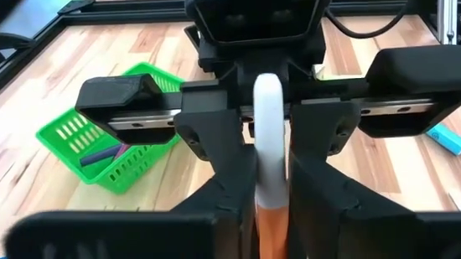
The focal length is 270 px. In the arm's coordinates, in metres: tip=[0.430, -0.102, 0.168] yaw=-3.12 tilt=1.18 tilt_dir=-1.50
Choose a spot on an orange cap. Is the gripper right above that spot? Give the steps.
Orange cap: at (272, 232)
Going straight down, the gripper lands at: (274, 158)
Error right in the picture ≈ -0.004 m
Error up in the picture ≈ -0.024 m
Picture right, in the arm's axes = (cos(yaw), sin(yaw)) = (cos(-3.12), sin(-3.12)) = (-1.000, -0.022)
Picture up, in the arm's axes = (-sin(yaw), cos(yaw)) = (0.022, -1.000)
Move = error right × picture right + error up × picture up = -0.004 × (-1.000, -0.022) + (-0.024) × (0.022, -1.000) = (0.003, 0.024) m
Target = tip + move = (0.430, -0.102) + (0.003, 0.024) = (0.433, -0.078) m
Distance to move = √(0.003² + 0.024²) = 0.024 m
Lined up (within 0.02 m)? 0.024 ≥ 0.02, so no
